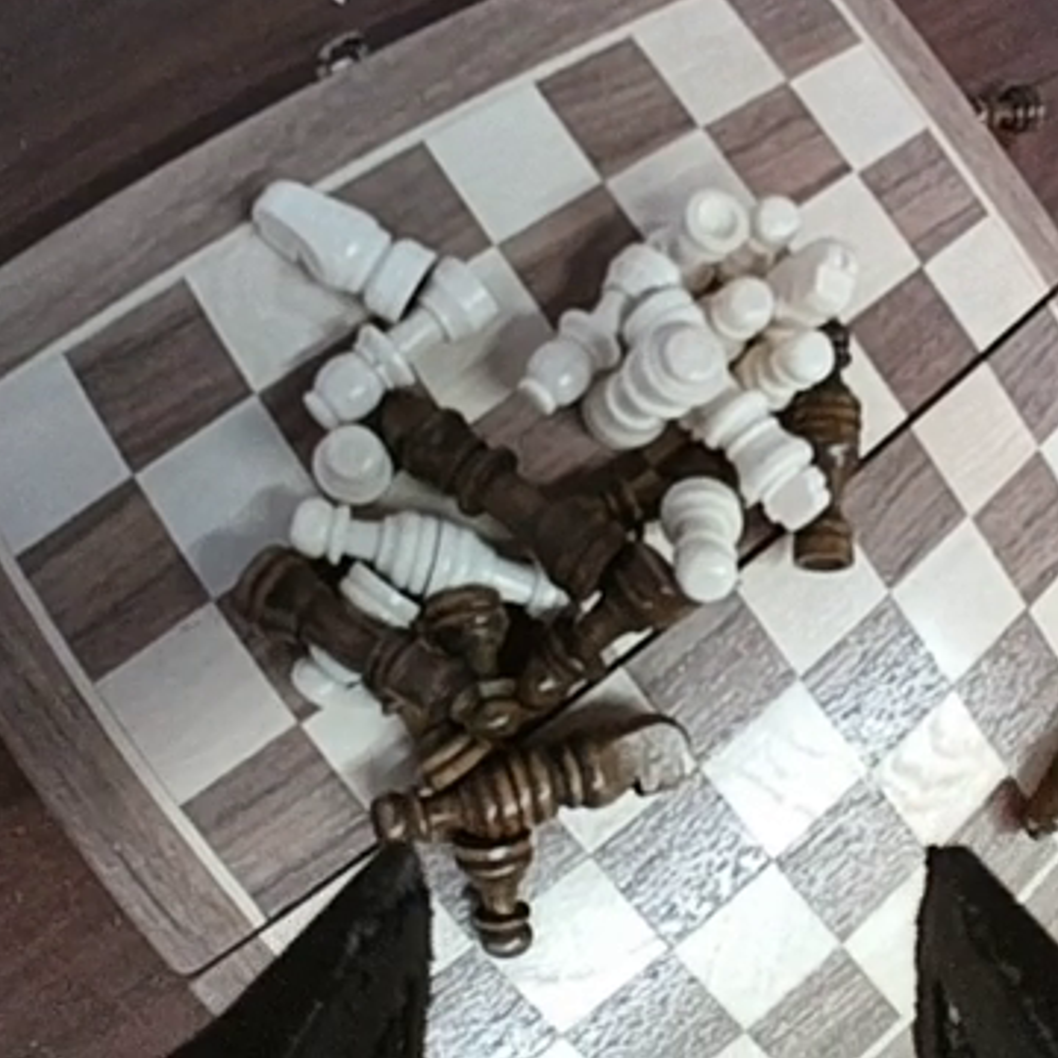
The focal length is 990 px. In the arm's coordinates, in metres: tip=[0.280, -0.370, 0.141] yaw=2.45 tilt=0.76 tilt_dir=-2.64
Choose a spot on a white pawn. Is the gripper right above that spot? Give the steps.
White pawn: pixel (703, 518)
Where the gripper would land: (520, 787)
Error right in the image: about 0.033 m
Error up in the image: about 0.052 m
Image right, in the arm's axes = (cos(yaw), sin(yaw)) = (cos(2.45), sin(2.45)) = (-0.770, 0.638)
Image up, in the arm's axes = (-sin(yaw), cos(yaw)) = (-0.638, -0.770)
Move = error right * image right + error up * image up = 0.033 * (-0.770, 0.638) + 0.052 * (-0.638, -0.770) = (-0.059, -0.019) m
New position = tip + move = (0.280, -0.370) + (-0.059, -0.019) = (0.221, -0.389) m
Length of the move = sqrt((-0.059)^2 + (-0.019)^2) = 0.062 m
Lined up (within 0.02 m)? 0.062 >= 0.02, so no
